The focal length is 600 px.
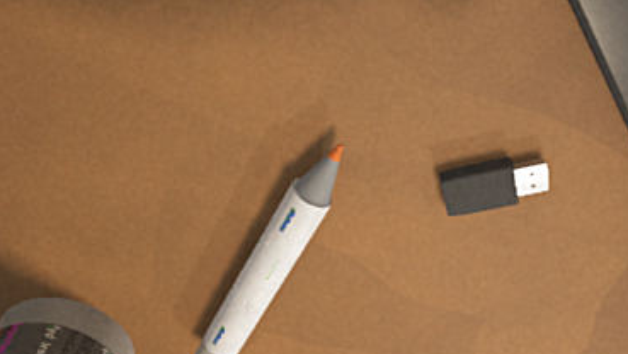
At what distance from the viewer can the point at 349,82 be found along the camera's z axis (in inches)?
8.38

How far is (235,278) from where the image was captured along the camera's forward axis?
10.41 inches

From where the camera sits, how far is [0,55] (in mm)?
215

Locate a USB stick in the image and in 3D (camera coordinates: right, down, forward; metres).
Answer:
(490, 184), at (0.066, 0.003, 0.223)

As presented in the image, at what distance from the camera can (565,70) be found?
0.206 m

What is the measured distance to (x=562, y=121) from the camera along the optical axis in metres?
0.216

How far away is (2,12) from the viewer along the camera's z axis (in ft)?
0.678

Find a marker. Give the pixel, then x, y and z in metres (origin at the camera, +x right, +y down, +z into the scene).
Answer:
(269,264), at (-0.017, 0.034, 0.238)

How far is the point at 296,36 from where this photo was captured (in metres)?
0.205

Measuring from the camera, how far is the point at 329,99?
0.217 m
